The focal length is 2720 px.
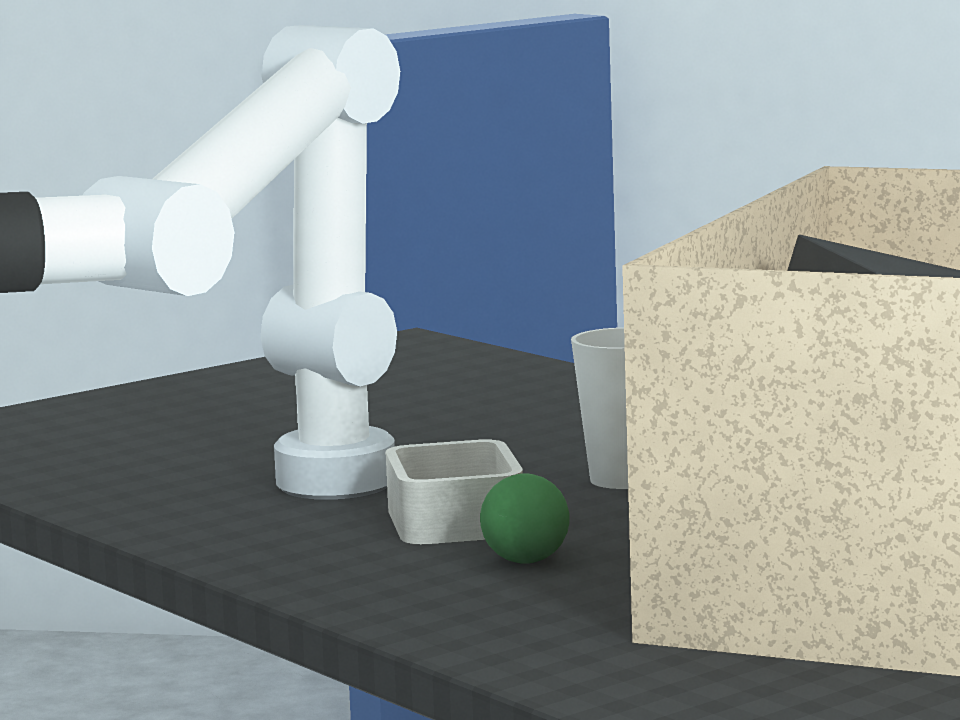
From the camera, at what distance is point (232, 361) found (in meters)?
4.364

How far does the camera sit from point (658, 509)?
1539 mm

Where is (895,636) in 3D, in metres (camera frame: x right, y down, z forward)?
(0.228, 0.152, 1.496)

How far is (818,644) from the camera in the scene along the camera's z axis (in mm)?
1516

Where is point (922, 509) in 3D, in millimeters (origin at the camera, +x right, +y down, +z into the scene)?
(240, 81, 1474)

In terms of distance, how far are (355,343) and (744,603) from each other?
0.447 metres

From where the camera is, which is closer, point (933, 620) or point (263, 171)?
point (933, 620)

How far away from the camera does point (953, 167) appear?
405.8 cm

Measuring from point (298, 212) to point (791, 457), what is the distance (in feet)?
1.675

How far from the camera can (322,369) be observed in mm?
1883

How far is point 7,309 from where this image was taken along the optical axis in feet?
14.520

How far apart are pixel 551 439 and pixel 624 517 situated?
227 millimetres

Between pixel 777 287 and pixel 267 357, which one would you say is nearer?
pixel 777 287

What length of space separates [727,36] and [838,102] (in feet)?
0.634

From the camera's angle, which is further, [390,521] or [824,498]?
[390,521]

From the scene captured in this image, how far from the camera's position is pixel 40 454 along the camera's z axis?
2.054 metres

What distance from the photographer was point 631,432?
1.536 metres
